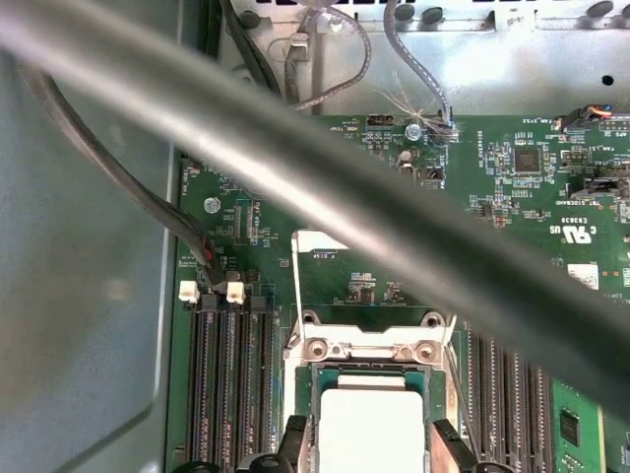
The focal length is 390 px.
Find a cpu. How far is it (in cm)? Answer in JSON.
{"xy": [369, 429], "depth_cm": 16.0}
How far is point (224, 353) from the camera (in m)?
0.17
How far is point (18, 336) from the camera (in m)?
0.10
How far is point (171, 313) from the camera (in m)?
0.18
